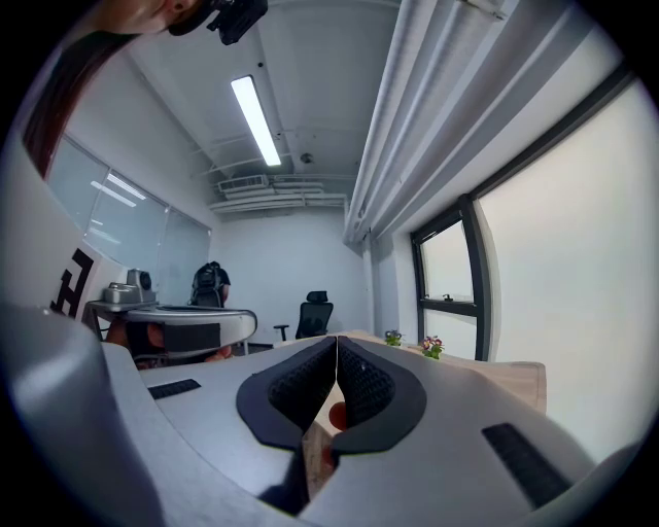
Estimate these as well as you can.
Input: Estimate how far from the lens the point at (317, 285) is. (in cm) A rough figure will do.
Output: 286 centimeters
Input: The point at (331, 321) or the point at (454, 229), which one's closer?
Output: The point at (454, 229)
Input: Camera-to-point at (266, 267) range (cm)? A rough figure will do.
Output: 288 centimeters
